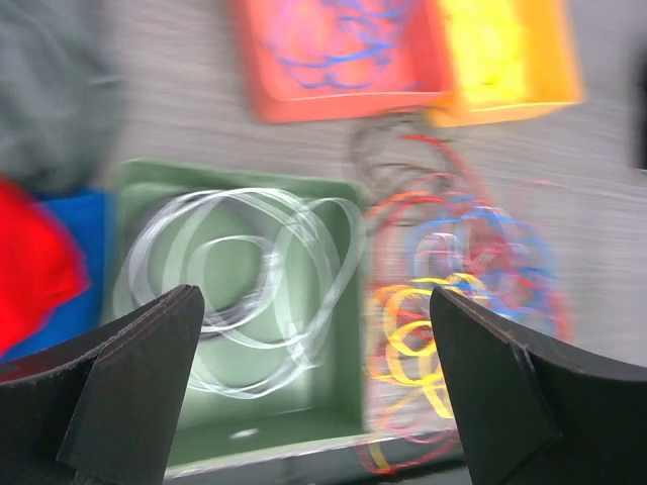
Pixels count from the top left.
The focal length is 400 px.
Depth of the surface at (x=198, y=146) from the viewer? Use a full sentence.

The range from the camera to the surface at (x=198, y=146) is 32.2 cm.

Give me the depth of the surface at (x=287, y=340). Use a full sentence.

The depth of the surface at (x=287, y=340) is 34.3 cm.

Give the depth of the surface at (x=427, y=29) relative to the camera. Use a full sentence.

The surface at (x=427, y=29) appears at a camera distance of 37.6 cm.

